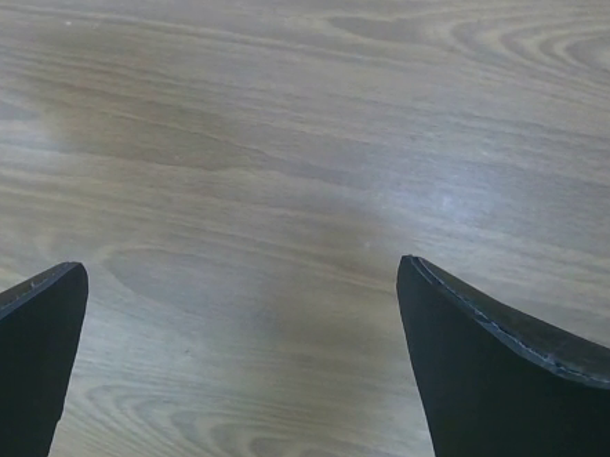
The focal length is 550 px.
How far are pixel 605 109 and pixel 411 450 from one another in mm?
176

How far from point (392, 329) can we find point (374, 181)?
2.73 inches

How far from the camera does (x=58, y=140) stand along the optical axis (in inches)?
11.00

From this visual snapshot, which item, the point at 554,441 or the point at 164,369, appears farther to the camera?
the point at 164,369

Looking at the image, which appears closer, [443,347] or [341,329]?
[443,347]

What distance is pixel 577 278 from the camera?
25.1 centimetres

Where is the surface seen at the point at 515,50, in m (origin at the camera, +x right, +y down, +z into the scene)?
(0.096, -0.082, 0.254)

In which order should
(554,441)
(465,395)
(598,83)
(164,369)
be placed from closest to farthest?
(554,441)
(465,395)
(598,83)
(164,369)

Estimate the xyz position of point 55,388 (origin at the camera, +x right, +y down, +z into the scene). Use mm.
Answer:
(-58, 37, 124)

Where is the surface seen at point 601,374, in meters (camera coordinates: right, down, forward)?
(0.038, 0.019, 0.075)

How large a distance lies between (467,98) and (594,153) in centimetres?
6.0

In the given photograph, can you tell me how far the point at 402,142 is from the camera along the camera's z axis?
0.851 feet

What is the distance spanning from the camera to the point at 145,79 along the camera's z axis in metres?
0.274

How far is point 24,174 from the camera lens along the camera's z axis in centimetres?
28.2

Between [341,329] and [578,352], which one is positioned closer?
[578,352]

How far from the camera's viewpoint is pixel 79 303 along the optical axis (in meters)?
0.140

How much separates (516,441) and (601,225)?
0.193m

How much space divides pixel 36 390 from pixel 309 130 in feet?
0.596

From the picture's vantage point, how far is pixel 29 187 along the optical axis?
281 millimetres

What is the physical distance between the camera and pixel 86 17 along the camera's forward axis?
0.278 meters

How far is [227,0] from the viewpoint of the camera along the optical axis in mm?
269

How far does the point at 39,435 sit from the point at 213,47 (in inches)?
8.14

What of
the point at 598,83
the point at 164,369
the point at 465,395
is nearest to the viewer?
the point at 465,395
